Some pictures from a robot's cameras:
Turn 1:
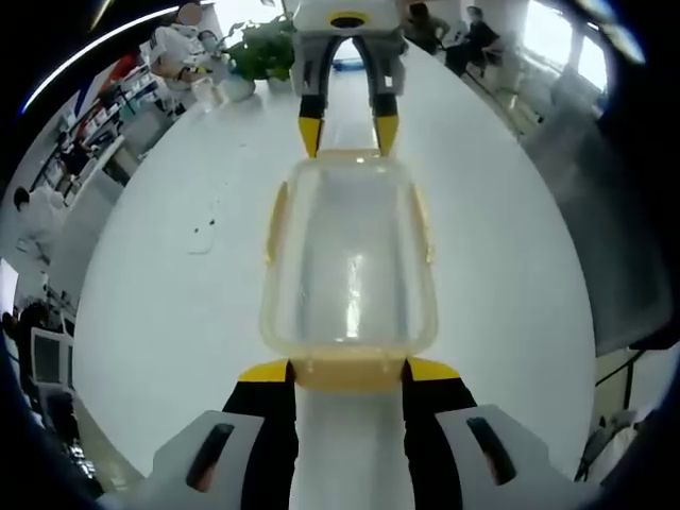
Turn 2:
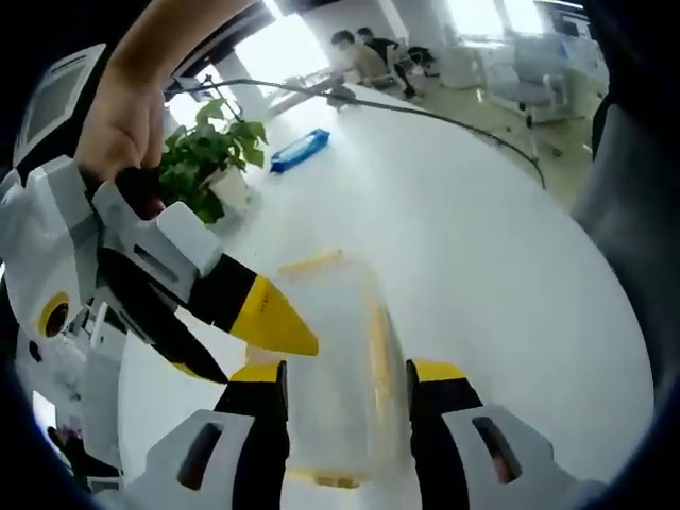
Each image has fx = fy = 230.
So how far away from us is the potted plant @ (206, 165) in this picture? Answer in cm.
37.7 centimetres
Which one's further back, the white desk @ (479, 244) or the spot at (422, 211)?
The spot at (422, 211)
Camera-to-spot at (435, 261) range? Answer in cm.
22.6 centimetres
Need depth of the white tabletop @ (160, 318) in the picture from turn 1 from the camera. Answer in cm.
24.4 centimetres
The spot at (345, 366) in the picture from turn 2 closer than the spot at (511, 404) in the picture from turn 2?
No
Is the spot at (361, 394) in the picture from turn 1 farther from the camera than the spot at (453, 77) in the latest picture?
No
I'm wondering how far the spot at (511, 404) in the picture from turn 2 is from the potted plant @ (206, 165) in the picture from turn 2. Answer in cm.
58.7 centimetres
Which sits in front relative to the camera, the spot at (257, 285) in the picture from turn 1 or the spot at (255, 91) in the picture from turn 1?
The spot at (257, 285) in the picture from turn 1
